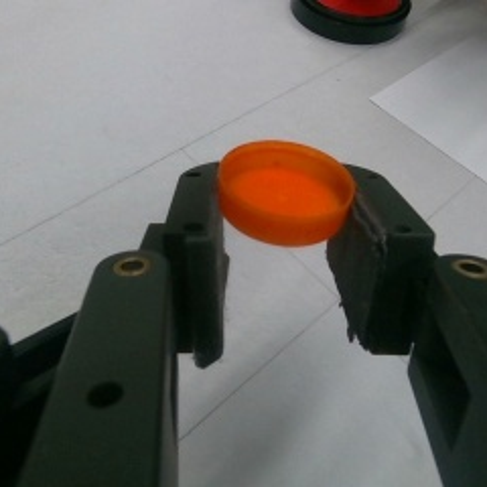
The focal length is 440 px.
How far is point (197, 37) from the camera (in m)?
0.24
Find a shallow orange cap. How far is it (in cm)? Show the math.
Position in the image: (279, 214)
Edge pixels: (220, 192), (354, 192)
Size in the image = 354 - 220 = 134 px
Actual size ≈ 3.0 cm
Depth = focal length * actual size / size in the image = 440 * 3.0 / 134 = 9.9 cm
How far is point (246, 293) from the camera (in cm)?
15.5
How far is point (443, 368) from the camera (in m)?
0.08
